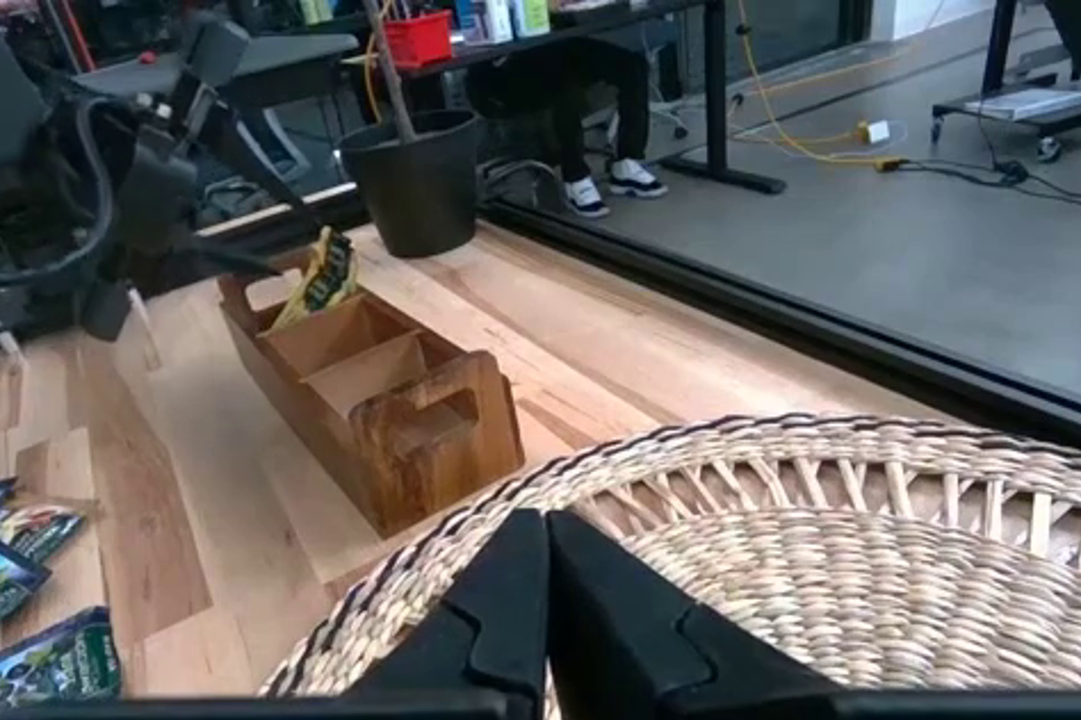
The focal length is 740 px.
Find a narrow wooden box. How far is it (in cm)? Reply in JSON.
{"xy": [391, 399], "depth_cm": 31.0}
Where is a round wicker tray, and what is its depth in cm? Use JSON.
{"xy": [938, 554], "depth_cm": 26.0}
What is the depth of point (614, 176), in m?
3.305
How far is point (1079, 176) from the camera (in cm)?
255.1
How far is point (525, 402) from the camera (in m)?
0.409
